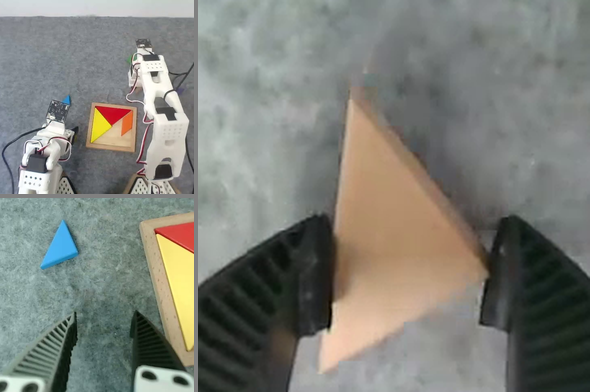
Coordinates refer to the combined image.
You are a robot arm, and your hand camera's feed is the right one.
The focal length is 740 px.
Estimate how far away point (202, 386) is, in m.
0.089
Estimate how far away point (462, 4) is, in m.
0.112
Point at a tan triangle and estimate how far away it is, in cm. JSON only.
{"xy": [391, 241], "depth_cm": 11.6}
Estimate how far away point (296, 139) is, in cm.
12.0
